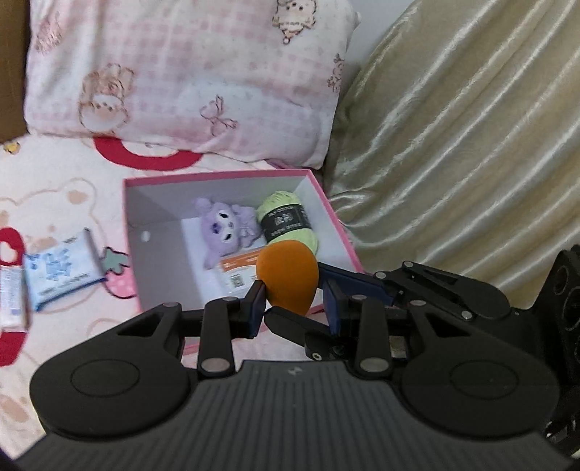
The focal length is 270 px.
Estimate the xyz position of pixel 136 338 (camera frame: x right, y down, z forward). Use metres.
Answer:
(-0.045, 0.033, 0.063)

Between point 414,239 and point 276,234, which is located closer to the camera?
point 276,234

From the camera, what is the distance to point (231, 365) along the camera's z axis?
6.1 centimetres

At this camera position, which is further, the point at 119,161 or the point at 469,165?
the point at 469,165

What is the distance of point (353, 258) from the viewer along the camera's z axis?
372 mm

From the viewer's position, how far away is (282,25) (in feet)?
1.25

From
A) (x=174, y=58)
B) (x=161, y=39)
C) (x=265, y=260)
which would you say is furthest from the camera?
(x=174, y=58)

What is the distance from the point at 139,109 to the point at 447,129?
0.68 meters

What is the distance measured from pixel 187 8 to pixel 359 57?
0.56 m

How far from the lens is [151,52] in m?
0.33

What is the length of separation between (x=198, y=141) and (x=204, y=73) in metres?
0.13

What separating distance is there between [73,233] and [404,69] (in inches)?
33.38

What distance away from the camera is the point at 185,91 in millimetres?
395

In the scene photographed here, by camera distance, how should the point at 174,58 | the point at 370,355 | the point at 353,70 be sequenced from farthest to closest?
the point at 353,70, the point at 174,58, the point at 370,355

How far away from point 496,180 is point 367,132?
0.42m

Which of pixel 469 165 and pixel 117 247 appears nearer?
pixel 117 247

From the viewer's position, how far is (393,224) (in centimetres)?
70.5

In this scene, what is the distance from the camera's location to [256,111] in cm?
45.5

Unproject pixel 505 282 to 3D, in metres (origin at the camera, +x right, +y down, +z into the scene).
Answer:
(0.503, 0.139, 0.485)

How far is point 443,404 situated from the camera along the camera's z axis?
0.139ft

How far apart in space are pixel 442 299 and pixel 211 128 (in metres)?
0.44

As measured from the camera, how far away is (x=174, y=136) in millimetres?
441

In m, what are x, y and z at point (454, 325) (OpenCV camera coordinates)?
(0.053, 0.034, 0.073)
